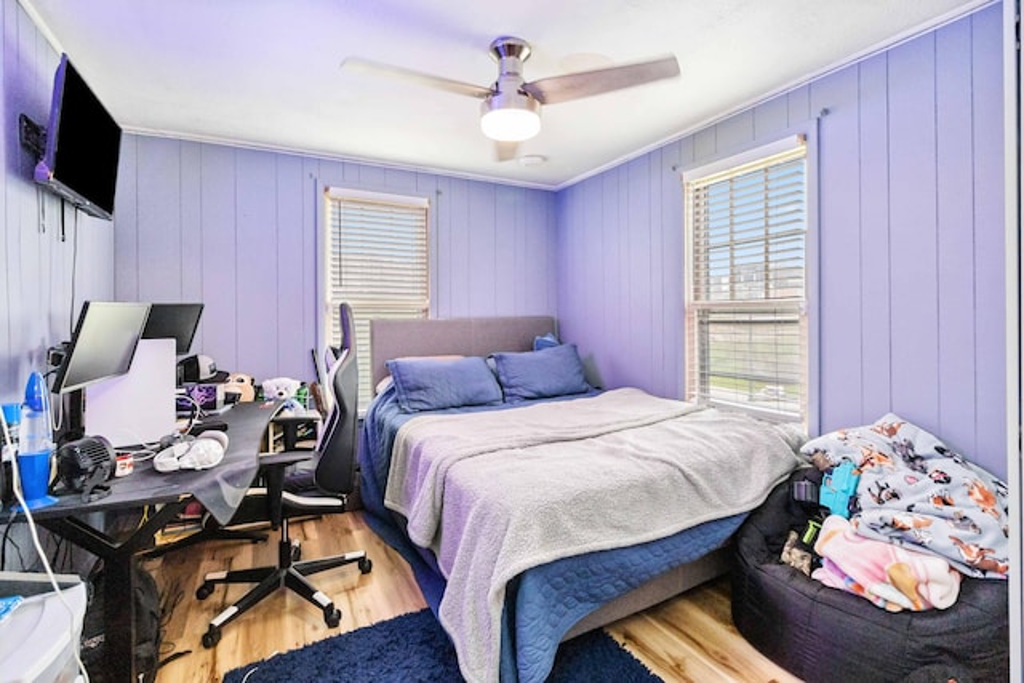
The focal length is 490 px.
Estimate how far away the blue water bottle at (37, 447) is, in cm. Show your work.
Edge pixels: (36, 371), (35, 508)
Real size: about 38.9 cm
Size in pixels = sqrt((36 - 35)^2 + (508 - 371)^2) = 137 px
Distance = focal length * real size / size in pixels = 490 * 38.9 / 137 = 139.1 cm
